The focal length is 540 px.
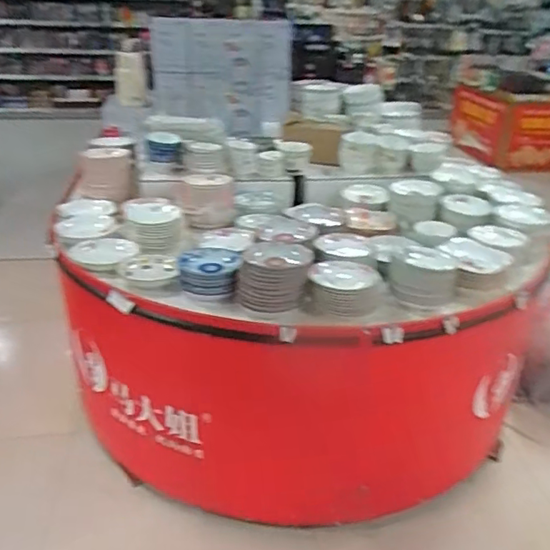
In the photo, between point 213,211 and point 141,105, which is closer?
point 213,211

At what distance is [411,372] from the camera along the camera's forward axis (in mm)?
1455

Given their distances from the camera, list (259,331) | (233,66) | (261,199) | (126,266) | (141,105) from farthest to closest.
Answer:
(141,105) > (233,66) > (261,199) > (126,266) > (259,331)

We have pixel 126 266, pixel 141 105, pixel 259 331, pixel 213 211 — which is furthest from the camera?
pixel 141 105

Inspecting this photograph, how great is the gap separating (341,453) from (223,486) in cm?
37.7

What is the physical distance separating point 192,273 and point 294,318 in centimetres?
30.2

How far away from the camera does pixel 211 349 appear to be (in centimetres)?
141.7

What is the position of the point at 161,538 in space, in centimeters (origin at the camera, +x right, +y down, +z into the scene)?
(-35.3, 81.6, 167.4)

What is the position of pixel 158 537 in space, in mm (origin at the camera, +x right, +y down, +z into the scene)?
(-360, 815, 1676)

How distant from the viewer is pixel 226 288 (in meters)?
1.446

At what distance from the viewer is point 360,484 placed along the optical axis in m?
1.644

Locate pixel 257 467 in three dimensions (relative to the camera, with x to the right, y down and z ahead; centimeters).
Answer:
(-5.2, 57.4, 161.0)

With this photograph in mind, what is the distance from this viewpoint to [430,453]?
1.668m

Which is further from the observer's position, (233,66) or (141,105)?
(141,105)

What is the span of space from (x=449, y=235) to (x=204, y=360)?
0.915 m

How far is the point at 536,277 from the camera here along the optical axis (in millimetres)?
1669

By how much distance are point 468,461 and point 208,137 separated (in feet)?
5.263

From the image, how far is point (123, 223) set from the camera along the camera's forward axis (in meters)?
1.789

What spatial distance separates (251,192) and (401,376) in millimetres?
964

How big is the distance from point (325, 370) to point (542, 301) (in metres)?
1.398

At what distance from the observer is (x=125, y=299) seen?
1.431m

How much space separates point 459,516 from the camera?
1798mm

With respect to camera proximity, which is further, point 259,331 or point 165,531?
point 165,531
